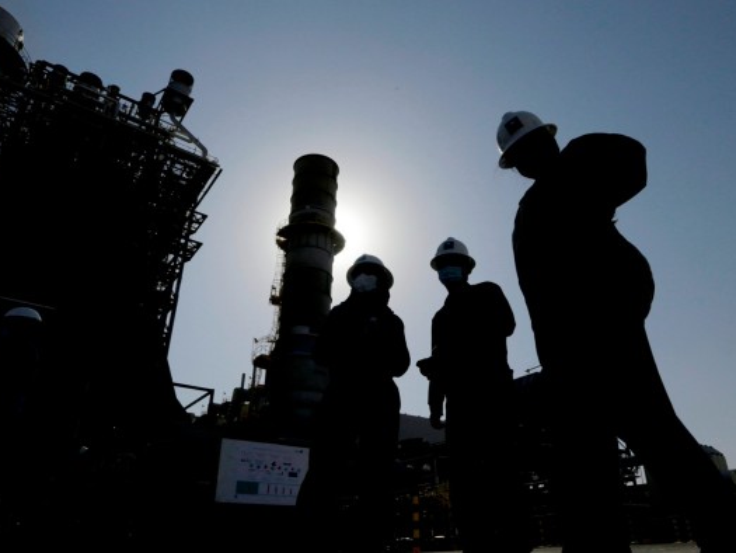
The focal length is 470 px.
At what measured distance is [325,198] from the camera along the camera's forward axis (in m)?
25.7

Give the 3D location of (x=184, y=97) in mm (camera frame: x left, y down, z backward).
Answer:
(9538, -9237, -23889)

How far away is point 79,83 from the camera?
2005 cm

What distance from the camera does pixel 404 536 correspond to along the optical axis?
11325mm

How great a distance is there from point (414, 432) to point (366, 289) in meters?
42.0

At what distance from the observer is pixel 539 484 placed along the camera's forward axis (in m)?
13.9

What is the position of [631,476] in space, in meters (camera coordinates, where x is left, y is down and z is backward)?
(-7.22, 5.52, -13.58)

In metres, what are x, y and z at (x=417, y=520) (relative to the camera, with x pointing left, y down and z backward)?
(-0.80, 4.04, -7.91)

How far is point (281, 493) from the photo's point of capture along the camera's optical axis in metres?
10.00

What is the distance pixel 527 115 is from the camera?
260cm

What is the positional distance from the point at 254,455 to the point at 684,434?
30.9 ft

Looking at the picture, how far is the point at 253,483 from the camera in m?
9.62

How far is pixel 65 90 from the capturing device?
19.2 meters

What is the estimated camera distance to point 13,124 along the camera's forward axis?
18.7m
